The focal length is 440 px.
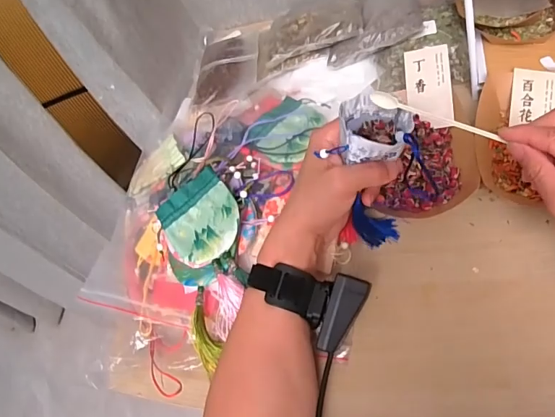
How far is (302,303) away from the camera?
1.177 feet

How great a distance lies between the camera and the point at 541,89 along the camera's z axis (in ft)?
1.355

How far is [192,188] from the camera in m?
0.466

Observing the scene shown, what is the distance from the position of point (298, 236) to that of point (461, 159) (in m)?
0.200

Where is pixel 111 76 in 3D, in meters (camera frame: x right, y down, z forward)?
(-0.238, -0.170, 0.561)

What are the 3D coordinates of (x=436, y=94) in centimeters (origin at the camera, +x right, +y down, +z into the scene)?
(17.2, -12.8, 45.9)

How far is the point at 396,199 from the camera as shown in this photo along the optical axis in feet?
1.382

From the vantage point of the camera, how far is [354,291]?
36.6cm

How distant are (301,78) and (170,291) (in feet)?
1.019

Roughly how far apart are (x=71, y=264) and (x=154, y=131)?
486 millimetres

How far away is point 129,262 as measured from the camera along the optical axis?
51.9 cm

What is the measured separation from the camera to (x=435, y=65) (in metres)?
0.463

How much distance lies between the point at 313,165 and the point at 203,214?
14.4cm

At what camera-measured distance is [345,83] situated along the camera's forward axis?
1.741ft

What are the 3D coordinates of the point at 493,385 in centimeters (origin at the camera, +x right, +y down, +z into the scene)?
(17.3, 15.4, 32.2)

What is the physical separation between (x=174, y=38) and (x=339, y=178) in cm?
44.5

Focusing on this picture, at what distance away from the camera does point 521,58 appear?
1.451 ft

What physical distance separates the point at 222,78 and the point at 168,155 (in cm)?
13.6
